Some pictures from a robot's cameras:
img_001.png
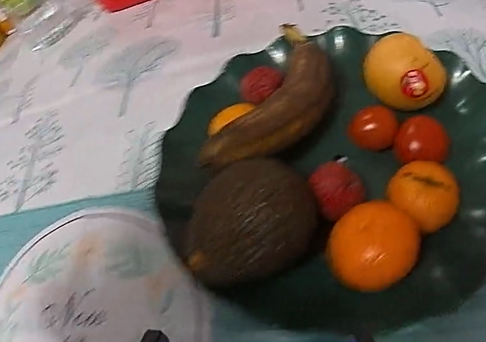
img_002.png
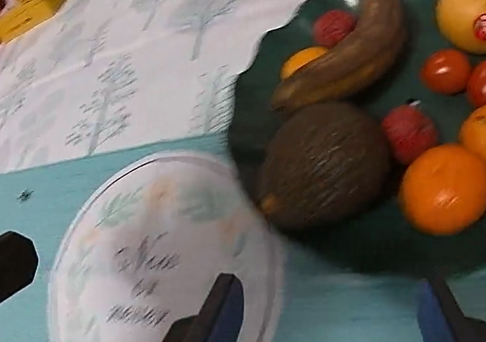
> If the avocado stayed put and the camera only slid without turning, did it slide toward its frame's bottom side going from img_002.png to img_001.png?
No.
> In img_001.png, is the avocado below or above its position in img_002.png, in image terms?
Below.
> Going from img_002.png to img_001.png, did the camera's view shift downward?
No.
